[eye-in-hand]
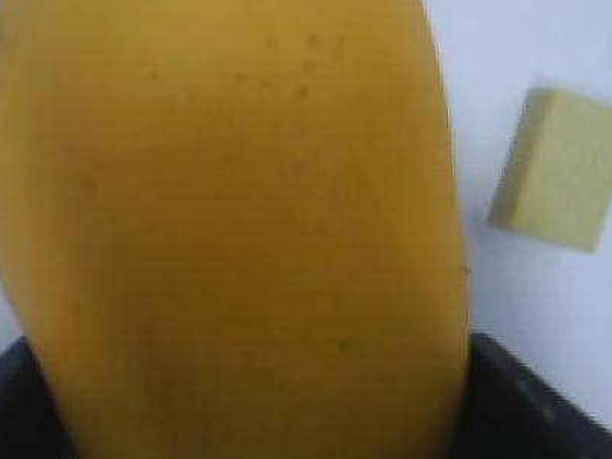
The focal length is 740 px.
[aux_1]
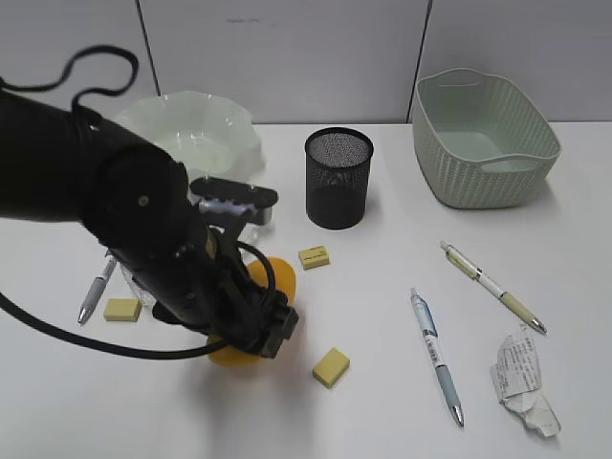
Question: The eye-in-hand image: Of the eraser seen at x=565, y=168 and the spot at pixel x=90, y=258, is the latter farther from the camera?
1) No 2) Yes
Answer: 1

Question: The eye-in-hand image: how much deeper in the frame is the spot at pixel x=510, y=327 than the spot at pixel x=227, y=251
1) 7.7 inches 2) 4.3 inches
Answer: 2

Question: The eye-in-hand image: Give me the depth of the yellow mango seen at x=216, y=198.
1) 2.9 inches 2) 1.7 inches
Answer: 1

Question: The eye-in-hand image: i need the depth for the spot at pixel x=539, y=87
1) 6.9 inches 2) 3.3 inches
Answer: 1

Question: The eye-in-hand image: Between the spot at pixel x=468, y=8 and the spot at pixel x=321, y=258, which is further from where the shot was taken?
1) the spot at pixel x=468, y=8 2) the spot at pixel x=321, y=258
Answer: 1

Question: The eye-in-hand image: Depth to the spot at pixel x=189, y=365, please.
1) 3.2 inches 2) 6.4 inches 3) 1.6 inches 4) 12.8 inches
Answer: 1

